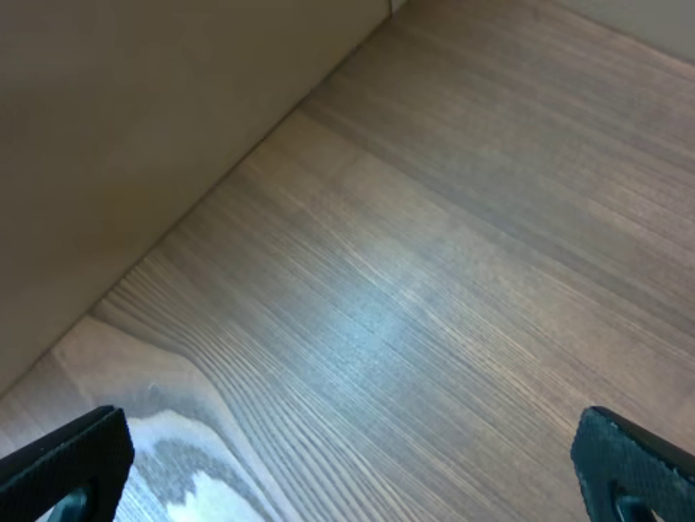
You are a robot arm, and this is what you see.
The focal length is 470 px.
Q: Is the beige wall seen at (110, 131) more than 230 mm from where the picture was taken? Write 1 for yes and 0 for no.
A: 1
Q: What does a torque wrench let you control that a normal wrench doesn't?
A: How tightly a fastener is turned
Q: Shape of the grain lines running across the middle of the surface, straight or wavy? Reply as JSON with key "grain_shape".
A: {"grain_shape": "mostly straight"}
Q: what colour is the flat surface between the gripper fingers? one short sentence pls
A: It's a greyish brown with lighter streaks.
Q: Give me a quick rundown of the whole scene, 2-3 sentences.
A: The camera looks down at a wood-grain surface with two dark gripper fingertips at the bottom left and bottom right. A plain beige panel borders it on the left, and a paler one shows at the top right. There are no loose objects on the surface, just some glare in the middle and a bright patch at the lower left.
